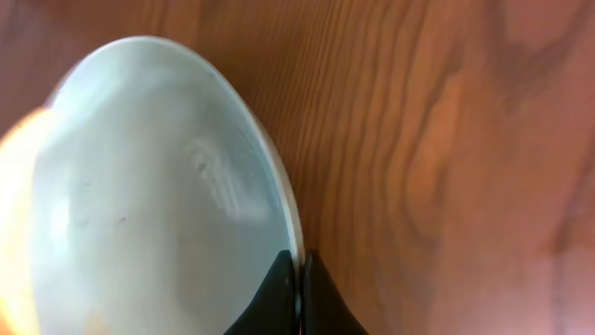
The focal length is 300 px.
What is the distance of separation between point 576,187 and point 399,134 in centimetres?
8.4

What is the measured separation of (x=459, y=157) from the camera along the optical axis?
0.159m

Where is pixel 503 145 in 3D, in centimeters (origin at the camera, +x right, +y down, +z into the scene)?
(10.7, -1.1, 15.4)

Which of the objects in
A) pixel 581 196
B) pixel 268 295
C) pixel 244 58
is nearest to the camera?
pixel 268 295

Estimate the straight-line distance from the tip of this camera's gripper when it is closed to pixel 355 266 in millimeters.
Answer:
77

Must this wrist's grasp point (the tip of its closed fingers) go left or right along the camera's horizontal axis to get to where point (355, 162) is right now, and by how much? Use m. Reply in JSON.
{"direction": "right", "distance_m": 0.036}

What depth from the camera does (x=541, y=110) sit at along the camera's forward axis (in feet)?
0.500

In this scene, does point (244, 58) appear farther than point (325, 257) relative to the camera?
Yes

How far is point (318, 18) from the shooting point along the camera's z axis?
0.208 metres

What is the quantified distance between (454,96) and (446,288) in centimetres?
10.2

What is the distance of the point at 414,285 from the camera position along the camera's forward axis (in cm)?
15.1

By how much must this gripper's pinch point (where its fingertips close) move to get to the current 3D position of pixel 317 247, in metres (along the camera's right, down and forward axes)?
(0.013, 0.011, 0.076)

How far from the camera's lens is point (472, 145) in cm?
15.9

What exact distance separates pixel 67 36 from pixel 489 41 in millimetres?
363

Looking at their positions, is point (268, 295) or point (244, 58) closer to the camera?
point (268, 295)

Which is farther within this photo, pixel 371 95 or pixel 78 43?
pixel 78 43

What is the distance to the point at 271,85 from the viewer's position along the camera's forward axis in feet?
0.679

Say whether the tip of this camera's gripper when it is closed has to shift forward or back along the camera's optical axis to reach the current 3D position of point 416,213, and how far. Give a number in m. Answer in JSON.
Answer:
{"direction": "forward", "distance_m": 0.064}

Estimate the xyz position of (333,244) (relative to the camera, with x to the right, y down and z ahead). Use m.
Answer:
(0.022, 0.044, 0.169)

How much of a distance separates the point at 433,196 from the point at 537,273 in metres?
0.055

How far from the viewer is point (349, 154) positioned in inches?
7.01

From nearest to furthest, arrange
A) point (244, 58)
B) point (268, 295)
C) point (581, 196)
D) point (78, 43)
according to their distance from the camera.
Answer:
point (268, 295), point (581, 196), point (244, 58), point (78, 43)

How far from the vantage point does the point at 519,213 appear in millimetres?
145

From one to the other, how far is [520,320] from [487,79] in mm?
121

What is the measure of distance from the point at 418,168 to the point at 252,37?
0.150 meters

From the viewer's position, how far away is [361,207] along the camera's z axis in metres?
0.169

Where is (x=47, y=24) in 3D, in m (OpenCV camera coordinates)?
(-0.258, -0.148, 0.312)
